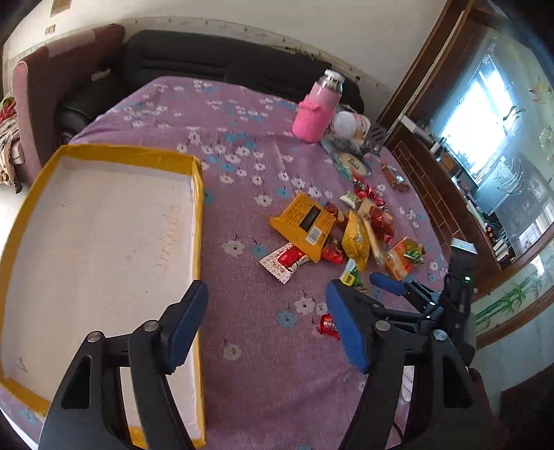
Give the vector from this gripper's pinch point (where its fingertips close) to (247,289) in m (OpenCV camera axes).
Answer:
(-0.020, 0.034, 0.098)

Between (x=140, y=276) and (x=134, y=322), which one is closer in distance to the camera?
(x=134, y=322)

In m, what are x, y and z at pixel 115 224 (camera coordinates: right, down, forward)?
(-0.176, -0.003, 0.205)

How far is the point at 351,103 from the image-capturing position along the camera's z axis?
132.0cm

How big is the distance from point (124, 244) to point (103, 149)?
0.471 ft

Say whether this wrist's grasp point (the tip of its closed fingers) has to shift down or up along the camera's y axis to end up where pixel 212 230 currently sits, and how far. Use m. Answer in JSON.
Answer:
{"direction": "up", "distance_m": 0.031}

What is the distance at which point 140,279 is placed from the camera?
7.33 inches

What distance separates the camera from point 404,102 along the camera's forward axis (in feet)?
4.006

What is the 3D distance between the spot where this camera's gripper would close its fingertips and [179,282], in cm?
11.6

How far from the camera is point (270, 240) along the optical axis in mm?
279

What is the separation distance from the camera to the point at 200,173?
25.1 centimetres

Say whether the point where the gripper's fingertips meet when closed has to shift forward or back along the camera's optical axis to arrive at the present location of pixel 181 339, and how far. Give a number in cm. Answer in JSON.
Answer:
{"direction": "back", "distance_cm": 5.8}

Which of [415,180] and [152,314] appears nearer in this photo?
[152,314]

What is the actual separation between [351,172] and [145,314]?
46.4cm

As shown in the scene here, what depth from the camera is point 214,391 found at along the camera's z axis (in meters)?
0.150

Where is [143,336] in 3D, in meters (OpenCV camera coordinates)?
(-0.047, 0.042, 0.064)

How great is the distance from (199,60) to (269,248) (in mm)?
1425

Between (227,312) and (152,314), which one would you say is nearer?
(152,314)

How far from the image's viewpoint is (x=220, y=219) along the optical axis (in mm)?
271

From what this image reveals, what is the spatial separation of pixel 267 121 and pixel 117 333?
52.3 centimetres

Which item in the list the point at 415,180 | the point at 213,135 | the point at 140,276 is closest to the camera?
the point at 140,276

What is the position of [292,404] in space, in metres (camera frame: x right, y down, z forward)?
(0.026, 0.178, 0.158)

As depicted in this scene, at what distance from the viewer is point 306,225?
11.32 inches

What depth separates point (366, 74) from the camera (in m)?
1.318

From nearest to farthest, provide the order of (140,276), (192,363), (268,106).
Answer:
(192,363) < (140,276) < (268,106)

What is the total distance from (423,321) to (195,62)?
159.4 cm

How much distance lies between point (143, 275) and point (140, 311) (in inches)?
1.52
